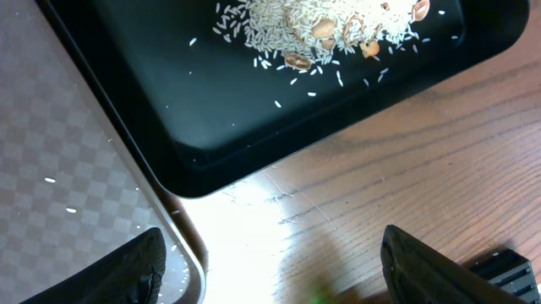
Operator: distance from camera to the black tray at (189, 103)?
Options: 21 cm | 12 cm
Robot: 21 cm
